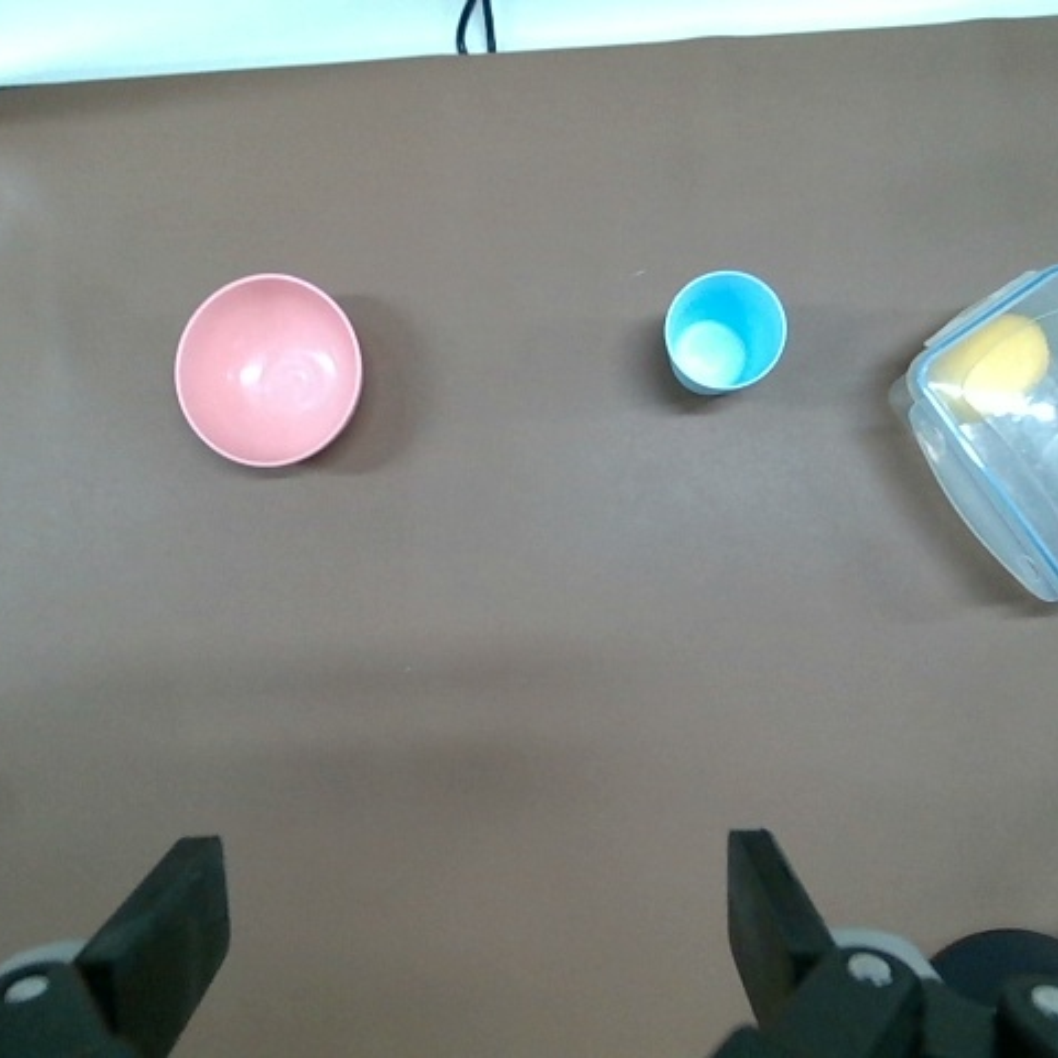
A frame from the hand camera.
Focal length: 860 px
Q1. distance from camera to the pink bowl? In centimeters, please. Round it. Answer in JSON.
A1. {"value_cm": 63}

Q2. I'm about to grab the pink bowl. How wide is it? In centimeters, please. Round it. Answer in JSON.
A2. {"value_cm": 13}

